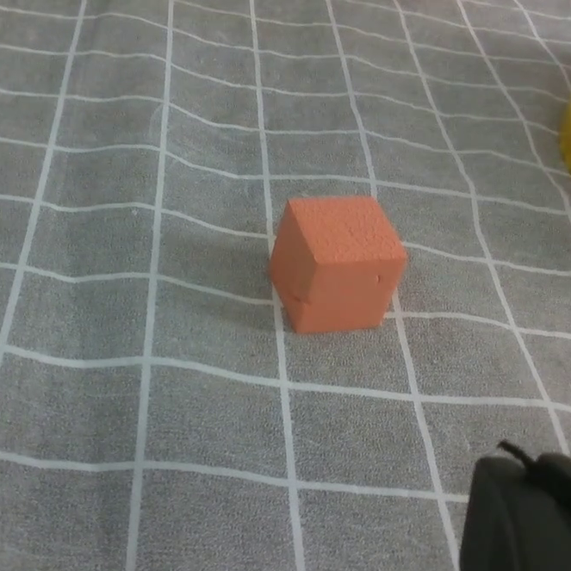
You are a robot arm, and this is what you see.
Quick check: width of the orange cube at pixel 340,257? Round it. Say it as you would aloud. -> Five centimetres.
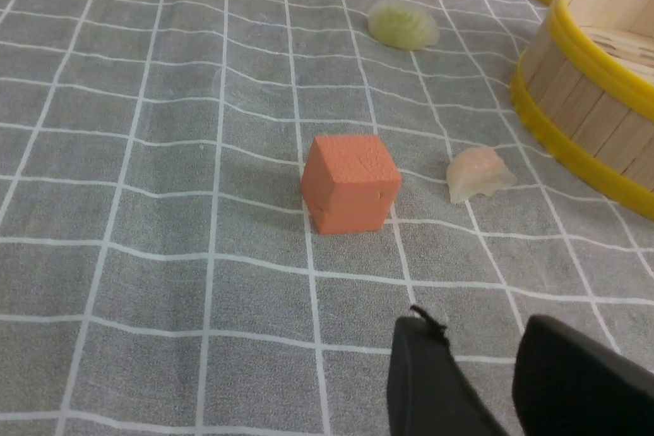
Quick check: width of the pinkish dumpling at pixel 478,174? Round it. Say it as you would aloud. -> Four centimetres.
